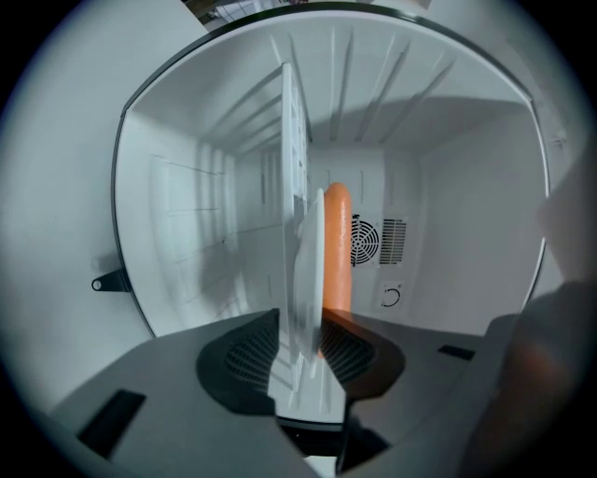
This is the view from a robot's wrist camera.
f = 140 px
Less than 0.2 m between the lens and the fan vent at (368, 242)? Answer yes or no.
no
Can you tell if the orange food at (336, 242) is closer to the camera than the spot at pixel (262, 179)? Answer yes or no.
yes
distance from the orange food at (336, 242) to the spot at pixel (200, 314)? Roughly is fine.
About 0.23 m, straight-line.
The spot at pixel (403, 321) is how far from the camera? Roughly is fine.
Roughly 0.24 m.
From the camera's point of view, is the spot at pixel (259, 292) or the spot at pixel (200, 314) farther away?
The spot at pixel (259, 292), I'd say.
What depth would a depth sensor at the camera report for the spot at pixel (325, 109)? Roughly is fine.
I'd say 0.12 m.
